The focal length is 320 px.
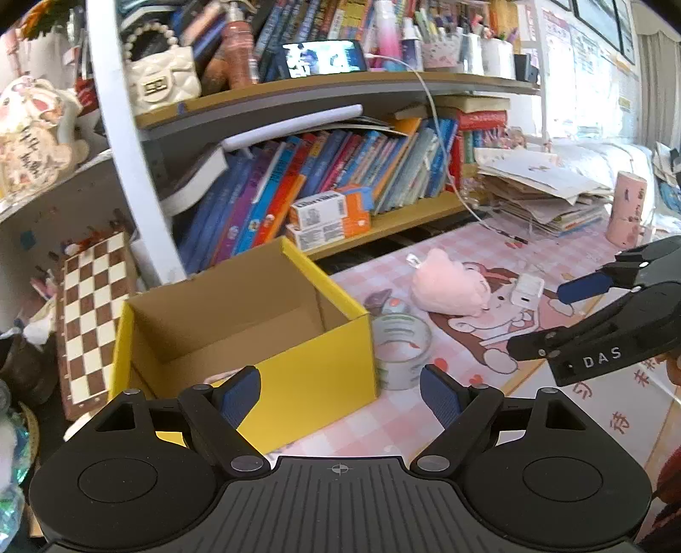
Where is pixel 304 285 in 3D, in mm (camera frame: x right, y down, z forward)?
(-47, -10, 402)

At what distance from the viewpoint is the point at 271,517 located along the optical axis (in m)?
0.043

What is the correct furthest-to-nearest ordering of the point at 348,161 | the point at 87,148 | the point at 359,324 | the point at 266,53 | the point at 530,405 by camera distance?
the point at 348,161 → the point at 266,53 → the point at 87,148 → the point at 359,324 → the point at 530,405

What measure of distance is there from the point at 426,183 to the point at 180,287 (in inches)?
21.89

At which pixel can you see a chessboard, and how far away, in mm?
[91,315], 347 mm

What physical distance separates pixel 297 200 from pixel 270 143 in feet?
0.370

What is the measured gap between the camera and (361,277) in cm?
52.8

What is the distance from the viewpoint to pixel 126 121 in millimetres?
289

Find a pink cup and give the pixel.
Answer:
[626,209]

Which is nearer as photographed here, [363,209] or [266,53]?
[266,53]

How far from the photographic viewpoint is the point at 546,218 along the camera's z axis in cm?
53.1

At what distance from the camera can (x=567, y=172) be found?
1.889 feet

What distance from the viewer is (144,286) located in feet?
1.549

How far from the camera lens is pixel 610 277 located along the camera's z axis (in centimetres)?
17.6

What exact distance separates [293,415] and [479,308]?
0.893 feet

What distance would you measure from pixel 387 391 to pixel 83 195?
0.722 meters

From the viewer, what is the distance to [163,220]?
1.242 ft

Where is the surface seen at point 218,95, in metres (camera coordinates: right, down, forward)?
(-0.167, -0.270, 0.348)

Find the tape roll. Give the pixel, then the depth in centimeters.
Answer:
(398, 351), 37.9 centimeters

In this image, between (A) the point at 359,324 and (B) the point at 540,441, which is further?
(A) the point at 359,324
